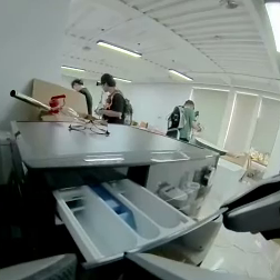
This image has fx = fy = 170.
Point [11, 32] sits 1.08 metres from the camera.
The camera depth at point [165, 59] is 4.93 metres.
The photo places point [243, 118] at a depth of 5.90 metres.
